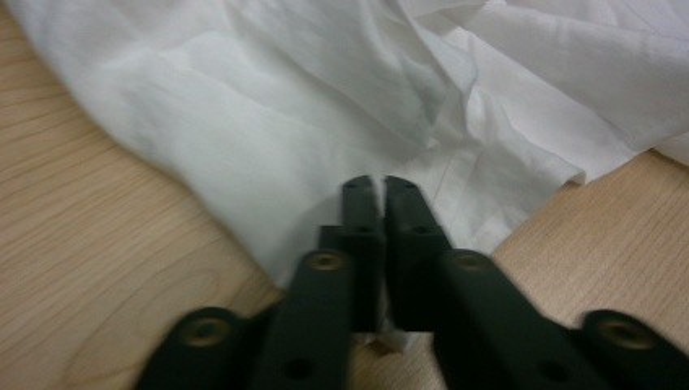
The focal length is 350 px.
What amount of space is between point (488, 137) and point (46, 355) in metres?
0.15

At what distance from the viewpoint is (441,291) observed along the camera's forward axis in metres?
0.07

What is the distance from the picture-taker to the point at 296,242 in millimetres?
100

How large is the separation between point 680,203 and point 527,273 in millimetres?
82

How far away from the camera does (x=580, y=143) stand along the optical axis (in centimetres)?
15.2

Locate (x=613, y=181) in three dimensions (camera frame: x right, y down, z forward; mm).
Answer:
(110, -6, 143)

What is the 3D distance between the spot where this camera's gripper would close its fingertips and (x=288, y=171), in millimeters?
30

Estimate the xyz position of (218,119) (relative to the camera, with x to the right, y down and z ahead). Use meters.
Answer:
(-0.043, -0.026, 0.120)

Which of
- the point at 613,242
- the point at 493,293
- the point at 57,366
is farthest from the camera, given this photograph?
the point at 613,242

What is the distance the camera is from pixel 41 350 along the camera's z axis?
0.09 meters

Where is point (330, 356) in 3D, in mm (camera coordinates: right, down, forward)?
(-2, 23, 51)

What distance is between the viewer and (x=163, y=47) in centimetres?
13.8

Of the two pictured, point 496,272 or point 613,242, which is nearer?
point 496,272

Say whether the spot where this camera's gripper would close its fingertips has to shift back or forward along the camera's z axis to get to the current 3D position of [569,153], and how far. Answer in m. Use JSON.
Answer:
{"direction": "forward", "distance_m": 0.036}

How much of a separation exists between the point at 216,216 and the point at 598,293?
13.1 cm

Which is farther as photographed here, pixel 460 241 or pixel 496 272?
pixel 460 241

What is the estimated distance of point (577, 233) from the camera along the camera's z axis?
0.441 ft

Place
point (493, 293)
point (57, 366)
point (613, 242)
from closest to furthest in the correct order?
point (493, 293) < point (57, 366) < point (613, 242)

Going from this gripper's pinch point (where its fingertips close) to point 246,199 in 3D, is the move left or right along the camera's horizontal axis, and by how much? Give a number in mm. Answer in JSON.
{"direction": "left", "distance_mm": 39}

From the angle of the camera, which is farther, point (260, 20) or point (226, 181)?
point (260, 20)

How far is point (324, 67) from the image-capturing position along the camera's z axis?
0.465ft

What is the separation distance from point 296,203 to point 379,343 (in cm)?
4.6

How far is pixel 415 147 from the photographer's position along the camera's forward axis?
129mm

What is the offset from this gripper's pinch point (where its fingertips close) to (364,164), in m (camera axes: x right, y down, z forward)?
(-0.003, -0.013, 0.013)

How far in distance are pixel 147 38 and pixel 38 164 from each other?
60mm

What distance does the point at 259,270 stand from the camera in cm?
9.6

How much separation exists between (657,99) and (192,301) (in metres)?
0.20
